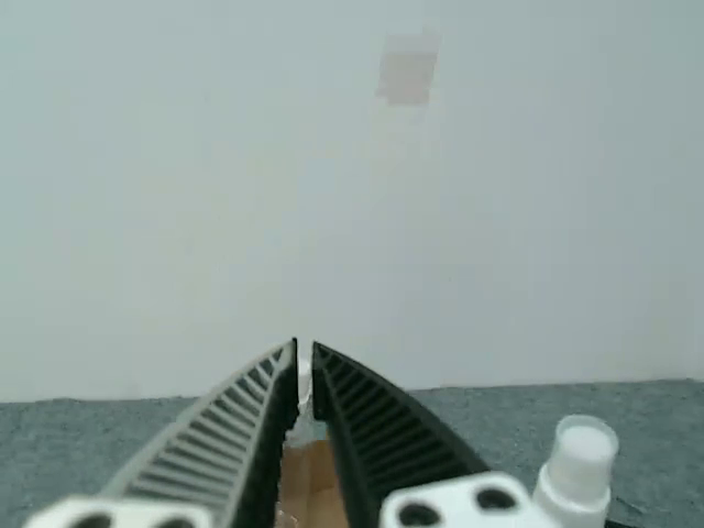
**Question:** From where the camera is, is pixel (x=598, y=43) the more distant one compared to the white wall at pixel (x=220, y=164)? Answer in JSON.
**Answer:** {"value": true}

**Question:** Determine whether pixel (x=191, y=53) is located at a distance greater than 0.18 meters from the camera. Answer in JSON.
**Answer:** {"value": true}

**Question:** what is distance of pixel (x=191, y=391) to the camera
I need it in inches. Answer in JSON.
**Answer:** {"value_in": 20.8}

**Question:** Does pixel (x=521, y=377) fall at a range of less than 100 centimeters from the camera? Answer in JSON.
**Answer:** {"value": true}

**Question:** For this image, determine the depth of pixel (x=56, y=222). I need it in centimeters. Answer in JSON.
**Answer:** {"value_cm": 44.3}

